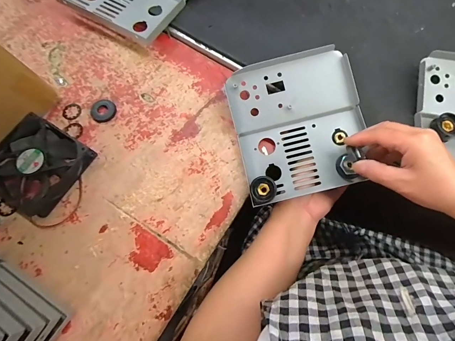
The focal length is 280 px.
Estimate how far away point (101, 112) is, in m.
0.368
